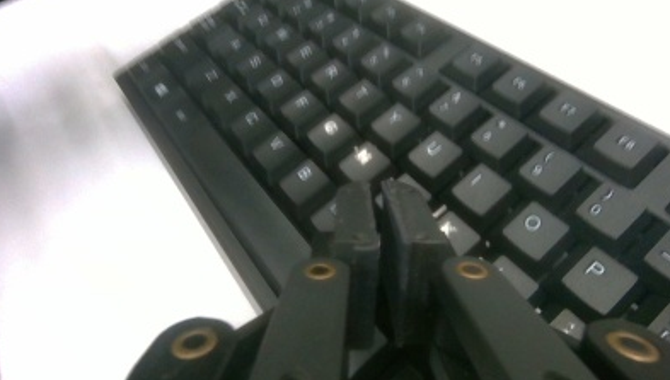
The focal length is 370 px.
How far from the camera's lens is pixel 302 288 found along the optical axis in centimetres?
6.2

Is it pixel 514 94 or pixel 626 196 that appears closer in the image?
pixel 626 196

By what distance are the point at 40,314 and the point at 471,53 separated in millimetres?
193

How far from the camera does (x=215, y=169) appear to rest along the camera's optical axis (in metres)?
0.14

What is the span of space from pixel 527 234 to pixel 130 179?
16.3 centimetres

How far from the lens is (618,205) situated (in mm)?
100

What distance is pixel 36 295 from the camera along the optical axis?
0.15 metres

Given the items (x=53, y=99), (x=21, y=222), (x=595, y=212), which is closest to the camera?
(x=595, y=212)

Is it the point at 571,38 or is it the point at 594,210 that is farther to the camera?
the point at 571,38

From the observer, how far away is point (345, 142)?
132 millimetres

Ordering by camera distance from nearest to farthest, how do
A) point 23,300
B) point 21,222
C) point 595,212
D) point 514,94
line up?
point 595,212 < point 514,94 < point 23,300 < point 21,222

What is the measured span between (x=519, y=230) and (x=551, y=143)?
36 mm

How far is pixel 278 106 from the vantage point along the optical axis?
14.9 cm

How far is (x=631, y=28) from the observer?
0.16m

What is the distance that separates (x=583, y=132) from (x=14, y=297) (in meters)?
0.22

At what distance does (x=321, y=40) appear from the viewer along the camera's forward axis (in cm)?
16.4

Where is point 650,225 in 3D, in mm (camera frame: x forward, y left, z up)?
(98, -85, -10)

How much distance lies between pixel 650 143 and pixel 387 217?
0.287ft

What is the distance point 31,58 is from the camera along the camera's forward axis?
242 millimetres

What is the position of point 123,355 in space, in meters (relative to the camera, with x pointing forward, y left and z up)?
(0.130, 0.073, -0.057)

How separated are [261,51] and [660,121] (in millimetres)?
166

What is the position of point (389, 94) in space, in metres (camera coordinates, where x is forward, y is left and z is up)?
(0.143, -0.021, 0.037)

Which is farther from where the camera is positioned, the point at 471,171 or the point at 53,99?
the point at 53,99
